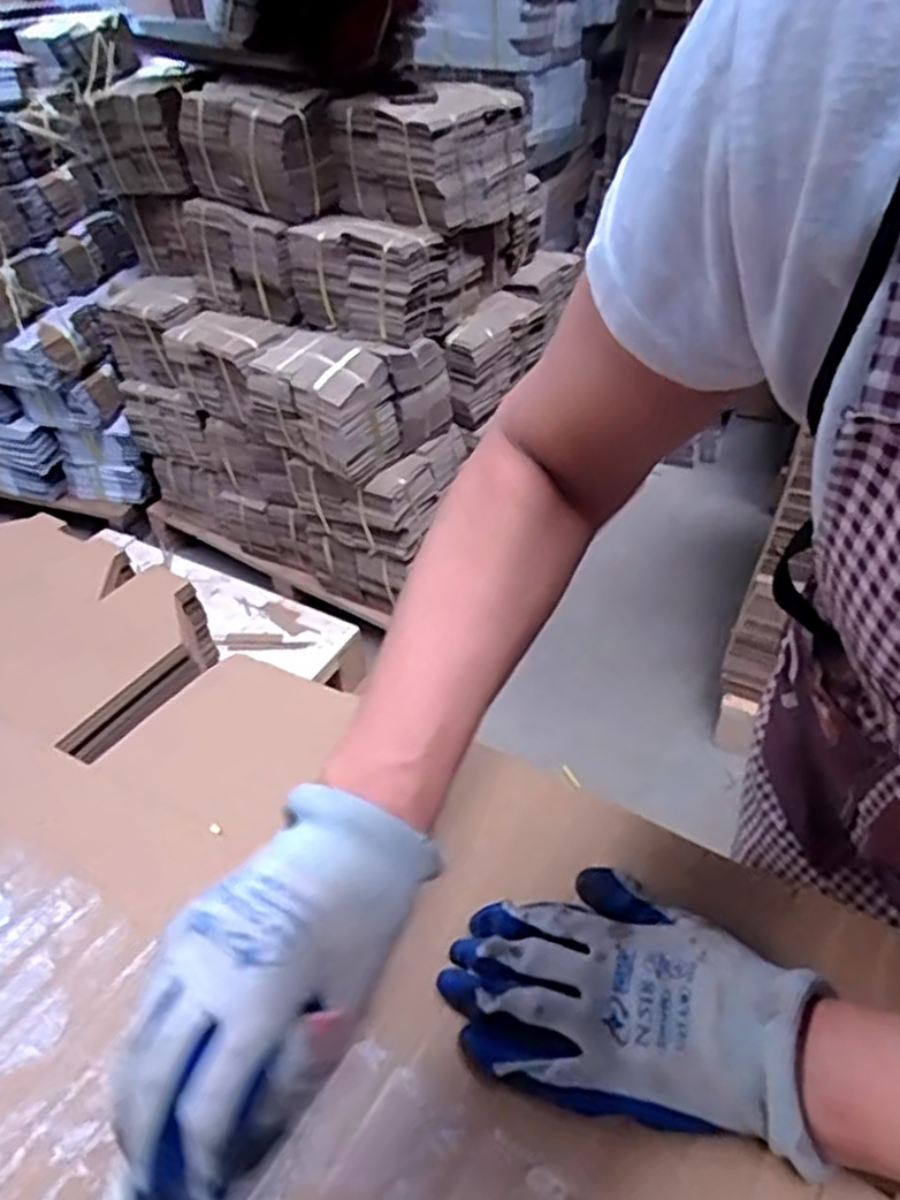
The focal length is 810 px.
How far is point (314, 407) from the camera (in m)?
1.38
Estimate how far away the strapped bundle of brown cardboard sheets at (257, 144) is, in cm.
142.5
